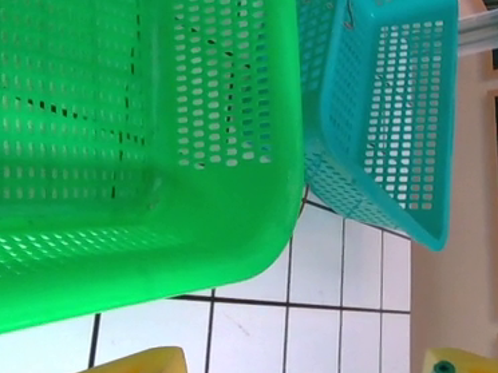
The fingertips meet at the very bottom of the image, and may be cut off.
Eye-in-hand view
- the green basket at x=87, y=137 distance along gripper axis (cm): 22.5
- the green basket at x=87, y=137 side-to-side offset from the fingertips (cm): 12.8 left
